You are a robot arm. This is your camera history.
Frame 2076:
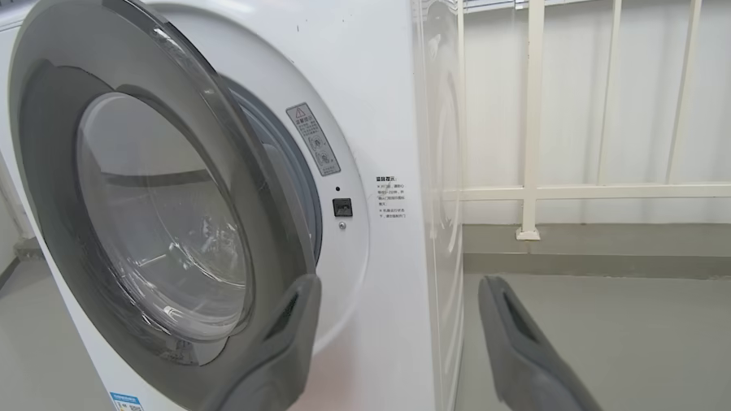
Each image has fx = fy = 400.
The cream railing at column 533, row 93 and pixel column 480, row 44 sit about 0.213 m from each other.
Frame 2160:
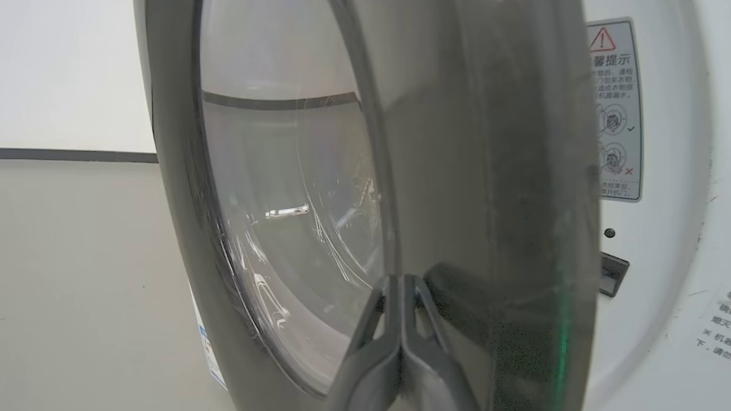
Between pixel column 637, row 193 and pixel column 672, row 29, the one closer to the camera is pixel column 672, row 29.
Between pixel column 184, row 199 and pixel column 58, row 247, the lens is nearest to pixel column 184, row 199.
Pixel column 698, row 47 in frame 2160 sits 0.143 m from the camera.
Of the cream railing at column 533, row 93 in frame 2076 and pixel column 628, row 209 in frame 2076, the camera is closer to the cream railing at column 533, row 93 in frame 2076.
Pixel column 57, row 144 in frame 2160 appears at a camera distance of 1.218 m.
